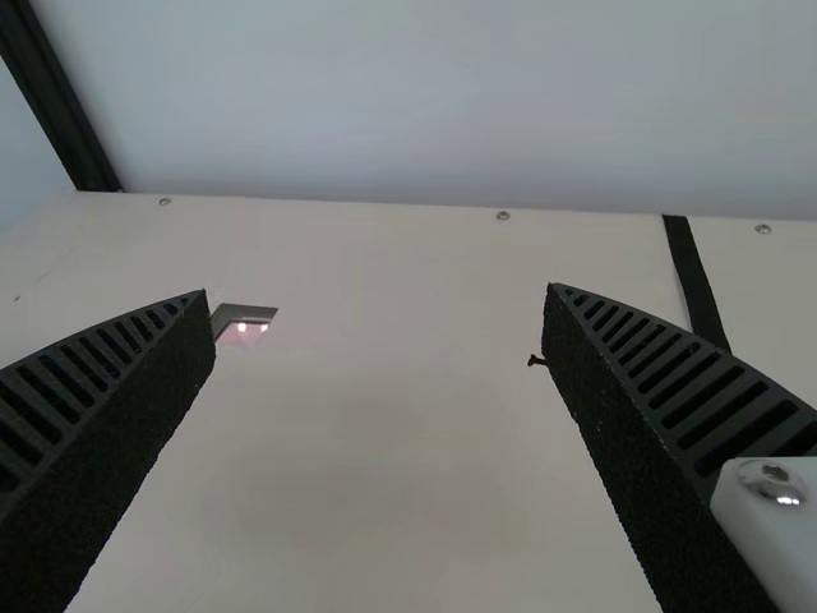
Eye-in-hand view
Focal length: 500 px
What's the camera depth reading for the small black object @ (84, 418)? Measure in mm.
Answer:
In this image, the depth of the small black object @ (84, 418) is roughly 77 millimetres.
